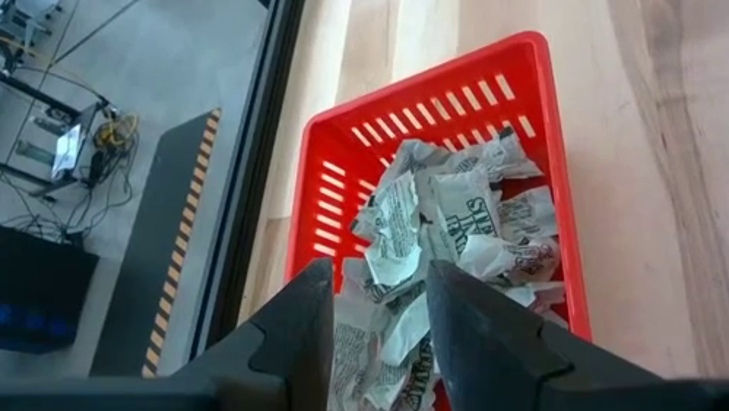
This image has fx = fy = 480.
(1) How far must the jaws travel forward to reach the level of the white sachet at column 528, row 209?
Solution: 3.2 inches
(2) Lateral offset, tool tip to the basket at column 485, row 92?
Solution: 2.0 inches to the right
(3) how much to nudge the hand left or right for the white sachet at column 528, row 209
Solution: 2.6 inches to the right
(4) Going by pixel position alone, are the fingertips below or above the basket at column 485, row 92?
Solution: below
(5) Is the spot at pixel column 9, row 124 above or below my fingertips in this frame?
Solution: above
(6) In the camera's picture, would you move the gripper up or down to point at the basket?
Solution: up
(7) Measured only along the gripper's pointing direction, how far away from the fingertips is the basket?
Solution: 4.1 inches
